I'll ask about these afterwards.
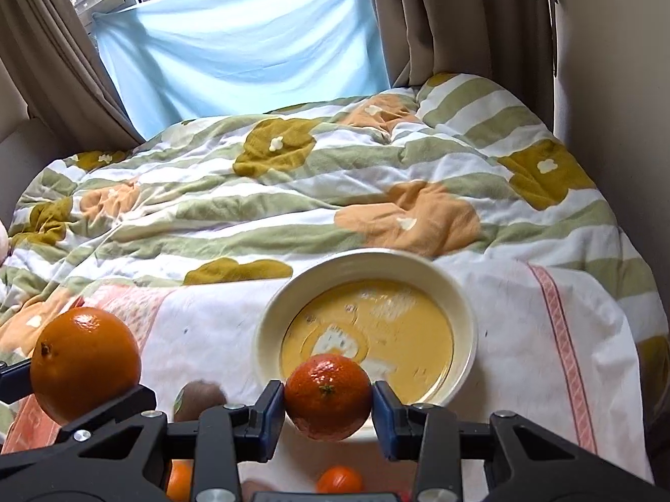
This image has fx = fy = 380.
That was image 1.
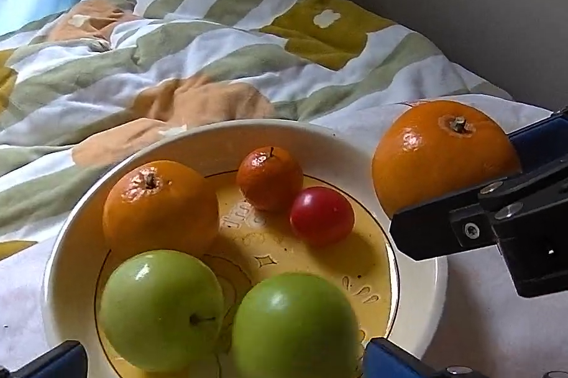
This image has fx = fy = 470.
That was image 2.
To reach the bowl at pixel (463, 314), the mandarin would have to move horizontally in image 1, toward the right.
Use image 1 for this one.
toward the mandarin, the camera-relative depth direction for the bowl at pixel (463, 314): closer
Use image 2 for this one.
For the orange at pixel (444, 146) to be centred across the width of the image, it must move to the left.
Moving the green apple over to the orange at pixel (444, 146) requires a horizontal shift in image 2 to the right.
